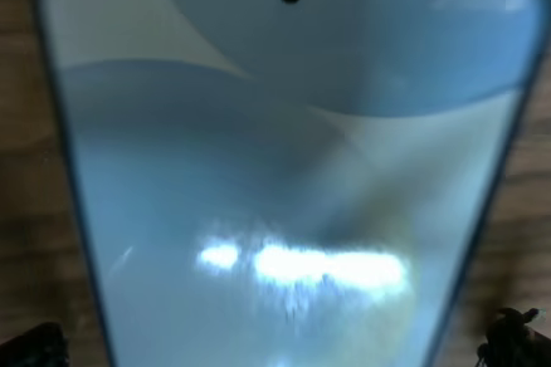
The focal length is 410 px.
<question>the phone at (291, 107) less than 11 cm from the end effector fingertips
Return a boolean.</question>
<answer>True</answer>
